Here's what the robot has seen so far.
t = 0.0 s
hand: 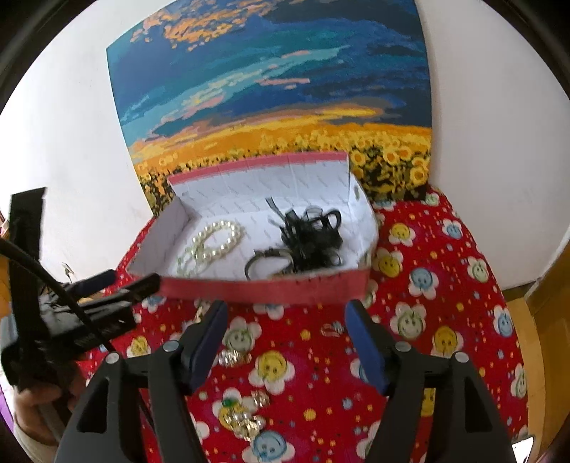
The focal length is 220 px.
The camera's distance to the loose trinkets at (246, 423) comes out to 5 in.
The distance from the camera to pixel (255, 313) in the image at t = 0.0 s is 8 in.
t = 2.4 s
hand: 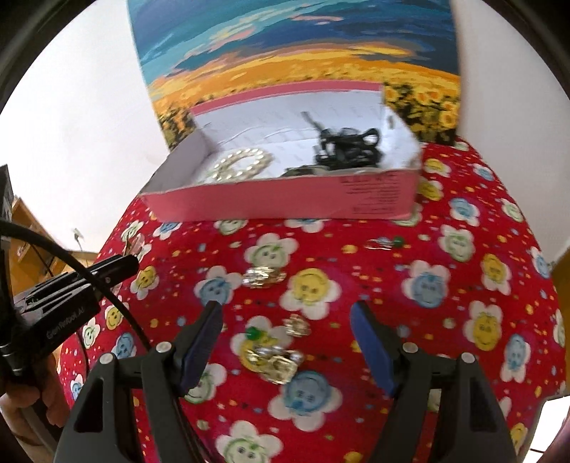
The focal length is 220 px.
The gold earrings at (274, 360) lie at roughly 5 in from the camera.
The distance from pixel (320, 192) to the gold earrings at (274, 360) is 5 in.
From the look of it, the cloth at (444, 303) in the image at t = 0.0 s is 7 in from the camera.
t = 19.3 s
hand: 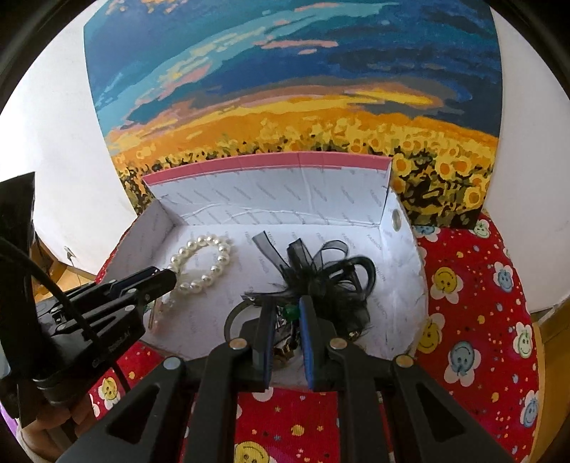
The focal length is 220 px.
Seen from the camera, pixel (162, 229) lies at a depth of 10 in.
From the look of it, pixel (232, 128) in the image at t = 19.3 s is 7 in from the camera.
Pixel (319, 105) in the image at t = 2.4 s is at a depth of 9 in.
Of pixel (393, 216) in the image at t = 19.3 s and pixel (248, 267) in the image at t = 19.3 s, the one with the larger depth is pixel (248, 267) in the image at t = 19.3 s.
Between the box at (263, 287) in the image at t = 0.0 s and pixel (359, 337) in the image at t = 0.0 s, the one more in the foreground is pixel (359, 337) in the image at t = 0.0 s.
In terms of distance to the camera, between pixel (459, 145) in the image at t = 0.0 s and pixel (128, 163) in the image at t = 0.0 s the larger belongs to pixel (128, 163) in the image at t = 0.0 s.
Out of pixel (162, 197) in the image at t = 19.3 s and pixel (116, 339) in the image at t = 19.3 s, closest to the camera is pixel (116, 339) in the image at t = 19.3 s.
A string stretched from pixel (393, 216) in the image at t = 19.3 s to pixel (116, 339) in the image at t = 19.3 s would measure 9 in.
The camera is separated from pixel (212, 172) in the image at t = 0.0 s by 11 in.
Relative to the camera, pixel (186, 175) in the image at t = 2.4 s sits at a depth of 11 in.
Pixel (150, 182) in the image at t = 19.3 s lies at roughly 9 in from the camera.
